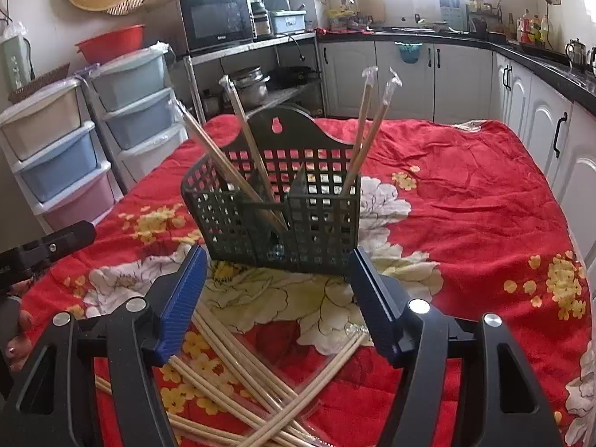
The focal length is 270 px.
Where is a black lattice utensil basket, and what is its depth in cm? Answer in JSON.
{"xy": [305, 163], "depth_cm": 28.9}
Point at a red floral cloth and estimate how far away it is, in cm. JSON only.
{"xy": [485, 217], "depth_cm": 27.4}
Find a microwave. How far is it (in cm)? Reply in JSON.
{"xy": [192, 23], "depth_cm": 95.3}
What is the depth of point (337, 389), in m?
0.169
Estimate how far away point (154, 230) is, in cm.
39.2
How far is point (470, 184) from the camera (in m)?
0.336
